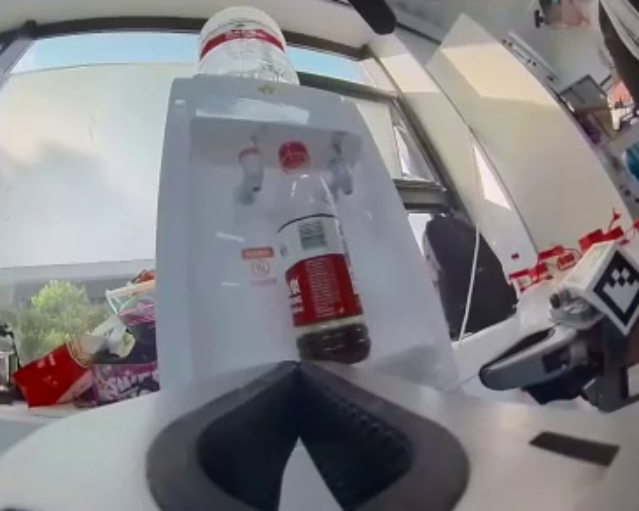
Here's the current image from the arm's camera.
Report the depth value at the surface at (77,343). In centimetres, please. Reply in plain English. The distance between the lens and the surface at (77,343) is 42.8 centimetres.
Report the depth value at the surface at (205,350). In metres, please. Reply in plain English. The surface at (205,350) has a depth from the camera of 0.198 metres.
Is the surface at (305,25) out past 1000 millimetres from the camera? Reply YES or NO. YES
